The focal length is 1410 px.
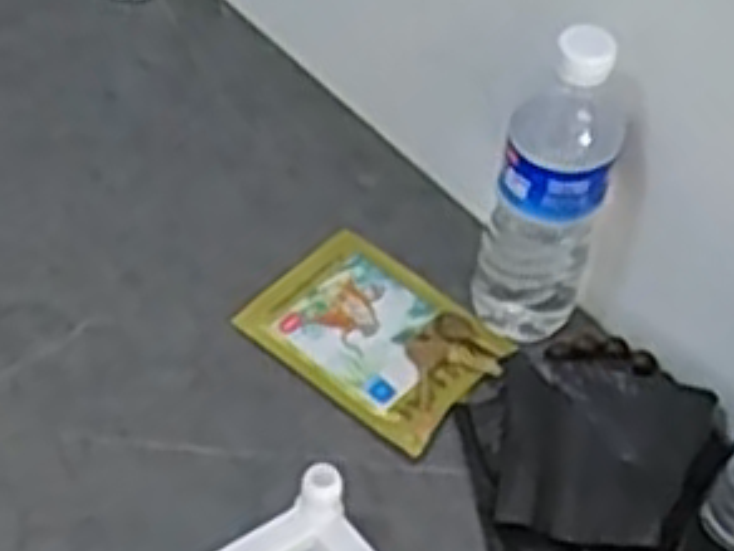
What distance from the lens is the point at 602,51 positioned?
0.76 metres

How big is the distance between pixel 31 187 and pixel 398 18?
0.913 ft

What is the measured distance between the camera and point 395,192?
979 mm

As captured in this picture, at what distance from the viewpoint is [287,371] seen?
88.0 centimetres

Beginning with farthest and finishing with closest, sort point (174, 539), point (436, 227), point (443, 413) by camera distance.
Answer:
point (436, 227) → point (443, 413) → point (174, 539)

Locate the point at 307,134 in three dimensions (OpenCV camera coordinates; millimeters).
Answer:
(-42, -101, 1015)

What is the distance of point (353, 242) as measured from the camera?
3.081ft

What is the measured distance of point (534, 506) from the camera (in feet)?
2.68

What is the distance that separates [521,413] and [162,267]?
0.819 feet

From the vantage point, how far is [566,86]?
2.581 feet

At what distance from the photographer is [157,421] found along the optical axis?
85.3 cm

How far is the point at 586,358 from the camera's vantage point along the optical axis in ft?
2.87

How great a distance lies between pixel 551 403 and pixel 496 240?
10.3 cm

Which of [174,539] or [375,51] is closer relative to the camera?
[174,539]

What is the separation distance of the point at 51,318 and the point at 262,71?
0.28 metres

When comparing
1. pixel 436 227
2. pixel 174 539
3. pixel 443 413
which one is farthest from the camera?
pixel 436 227

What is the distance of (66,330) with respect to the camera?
34.77 inches

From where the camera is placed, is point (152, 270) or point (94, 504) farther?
point (152, 270)

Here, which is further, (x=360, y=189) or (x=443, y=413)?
(x=360, y=189)

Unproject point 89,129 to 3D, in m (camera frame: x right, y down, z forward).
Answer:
(-0.199, -0.105, 0.999)

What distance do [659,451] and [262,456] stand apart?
0.740ft

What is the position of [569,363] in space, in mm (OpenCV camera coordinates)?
(120, 53, 875)

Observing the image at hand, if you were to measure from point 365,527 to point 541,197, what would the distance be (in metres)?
0.21
